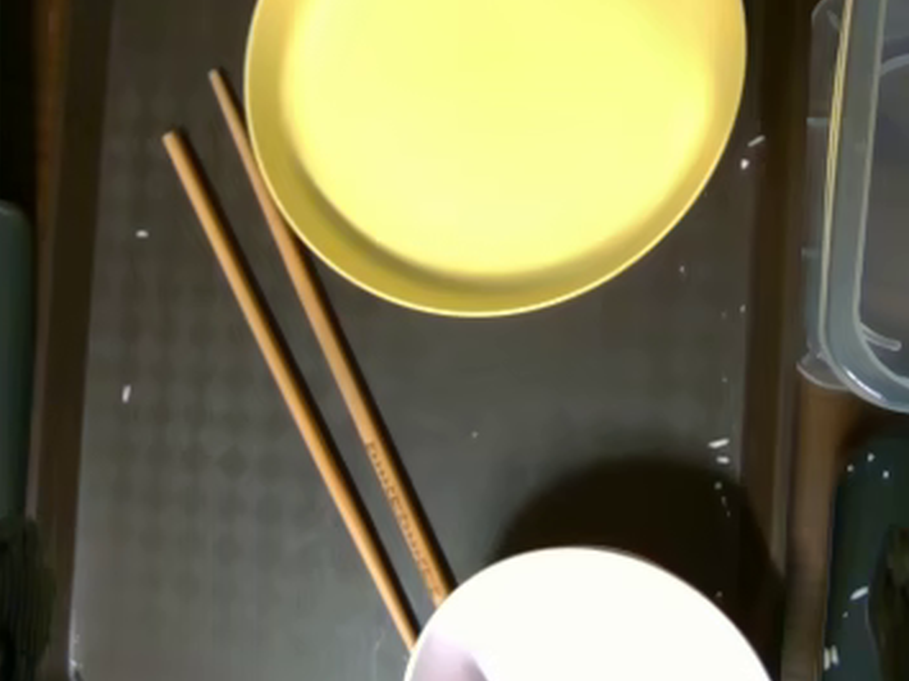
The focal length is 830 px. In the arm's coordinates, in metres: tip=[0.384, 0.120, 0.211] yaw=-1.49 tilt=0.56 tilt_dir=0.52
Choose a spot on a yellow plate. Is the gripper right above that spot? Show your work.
Yellow plate: pixel (495, 39)
Spot straight below the gripper: (606, 425)
Error right in the picture ≈ -0.039 m
Error up in the picture ≈ 0.147 m
Picture right, in the arm's axes = (cos(yaw), sin(yaw)) = (cos(-1.49), sin(-1.49)) = (0.081, -0.997)
Picture up, in the arm's axes = (-sin(yaw), cos(yaw)) = (0.997, 0.081)
Move = error right · picture right + error up · picture up = -0.039 · (0.081, -0.997) + 0.147 · (0.997, 0.081) = (0.143, 0.051) m
Goal = tip + move = (0.384, 0.120) + (0.143, 0.051) = (0.527, 0.171) m
Length of the move = √(0.143² + 0.051²) = 0.152 m
Lined up (within 0.02 m)? 0.152 ≥ 0.02, so no
